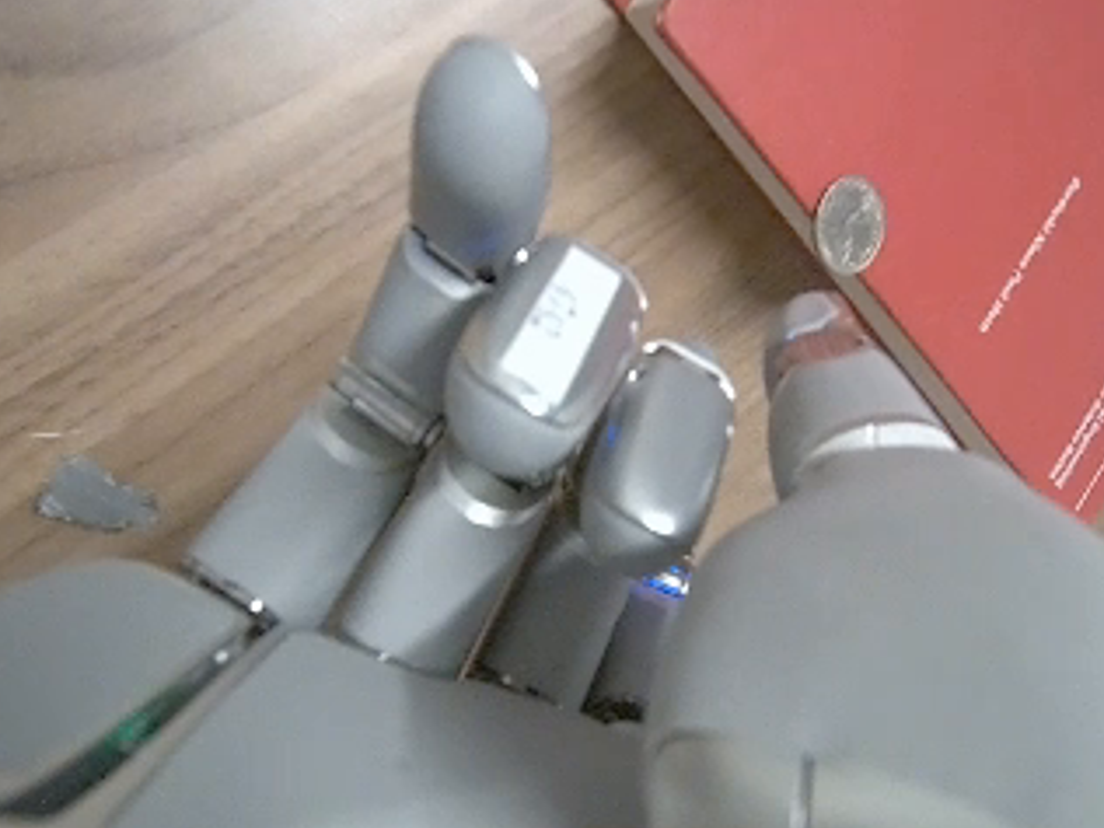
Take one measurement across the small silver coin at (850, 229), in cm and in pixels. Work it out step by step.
Real span ≈ 2.4 cm
Endpoints: (829, 185), (869, 266)
Span in pixels = √((869 − 829)² + (266 − 185)²) = 90 px
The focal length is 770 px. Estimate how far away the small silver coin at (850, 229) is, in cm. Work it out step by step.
Distance = focal length × real span ÷ span in pixels = 770 × 2.4 ÷ 90 = 20.5 cm
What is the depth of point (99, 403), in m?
0.179
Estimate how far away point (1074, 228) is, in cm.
24.8
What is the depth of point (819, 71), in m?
0.195
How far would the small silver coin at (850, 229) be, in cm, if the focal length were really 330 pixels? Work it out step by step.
Distance = focal length × real span ÷ span in pixels = 330 × 2.4 ÷ 90 = 8.8 cm
